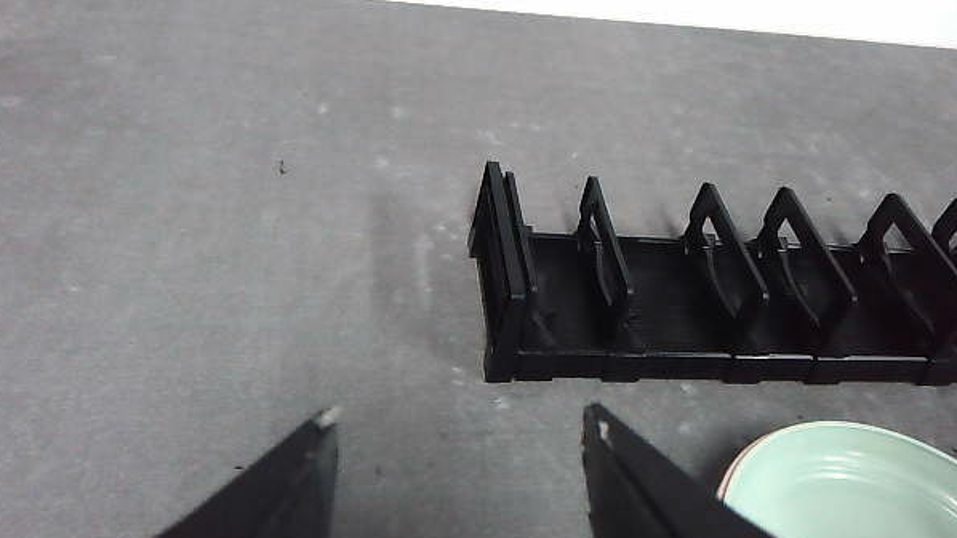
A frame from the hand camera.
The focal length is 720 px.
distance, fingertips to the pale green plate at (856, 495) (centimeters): 39.0
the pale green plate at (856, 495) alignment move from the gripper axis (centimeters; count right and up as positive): 22.6, -20.6
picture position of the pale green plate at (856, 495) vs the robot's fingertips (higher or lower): lower
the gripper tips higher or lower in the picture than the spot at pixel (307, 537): higher
